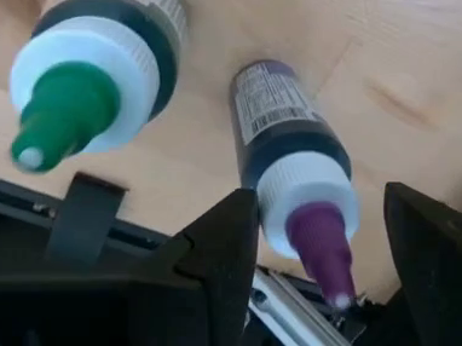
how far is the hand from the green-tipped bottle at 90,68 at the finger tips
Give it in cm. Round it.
around 7cm
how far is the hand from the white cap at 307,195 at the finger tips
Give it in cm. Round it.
around 2cm
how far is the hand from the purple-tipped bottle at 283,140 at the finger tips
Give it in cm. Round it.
around 2cm
